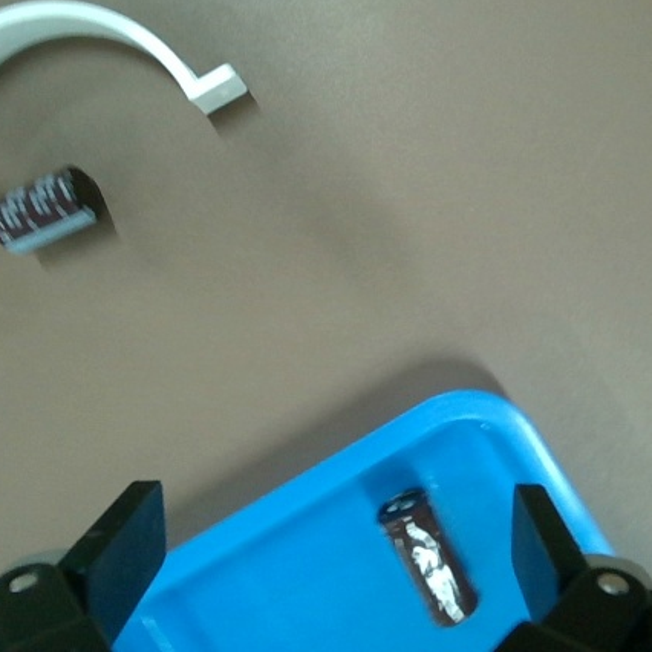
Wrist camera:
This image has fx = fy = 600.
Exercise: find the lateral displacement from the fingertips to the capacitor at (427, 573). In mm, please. right 36 millimetres
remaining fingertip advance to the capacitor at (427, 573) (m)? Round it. around 0.12 metres
